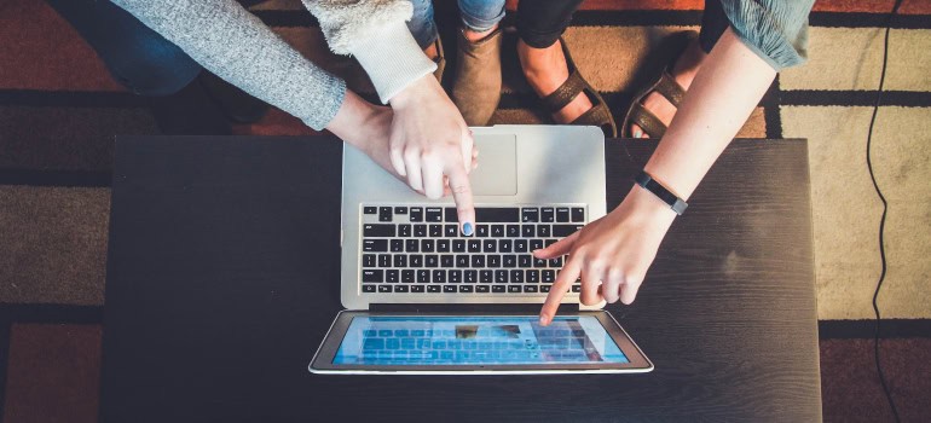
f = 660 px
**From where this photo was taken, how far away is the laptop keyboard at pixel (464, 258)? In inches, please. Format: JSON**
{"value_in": 29.0}

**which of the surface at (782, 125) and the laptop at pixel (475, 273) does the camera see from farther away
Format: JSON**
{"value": "surface at (782, 125)"}

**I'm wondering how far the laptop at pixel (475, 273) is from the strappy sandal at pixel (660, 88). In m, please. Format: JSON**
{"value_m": 0.586}

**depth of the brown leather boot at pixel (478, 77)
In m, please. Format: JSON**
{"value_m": 1.088}

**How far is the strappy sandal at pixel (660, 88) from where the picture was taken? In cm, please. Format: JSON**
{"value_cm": 113.3}

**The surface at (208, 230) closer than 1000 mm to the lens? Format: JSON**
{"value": true}

